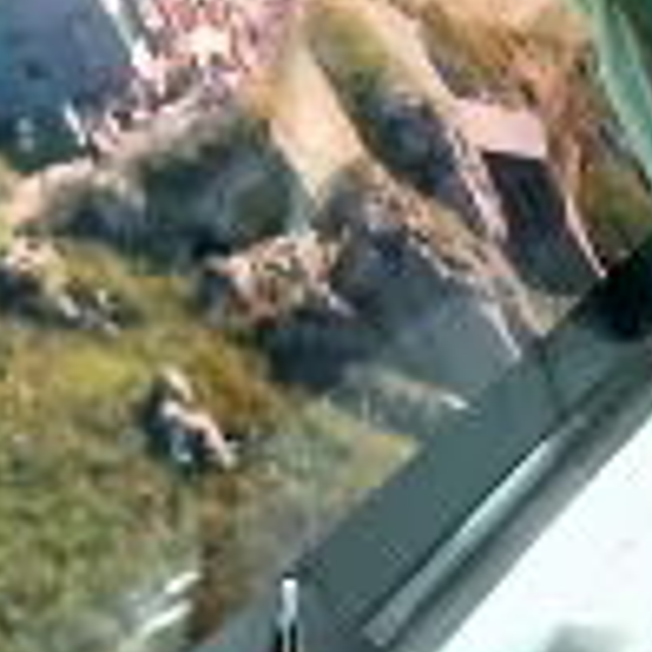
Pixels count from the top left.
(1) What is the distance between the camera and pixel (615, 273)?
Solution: 33.4 in
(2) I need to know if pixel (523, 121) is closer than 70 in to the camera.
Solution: Yes
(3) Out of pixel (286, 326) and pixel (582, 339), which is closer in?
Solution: Pixel (286, 326)
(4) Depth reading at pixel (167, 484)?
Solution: 23.3 in
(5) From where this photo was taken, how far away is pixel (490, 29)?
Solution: 31.0 in
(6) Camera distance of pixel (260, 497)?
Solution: 24.6 in
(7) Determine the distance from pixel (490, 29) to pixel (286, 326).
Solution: 8.7 in
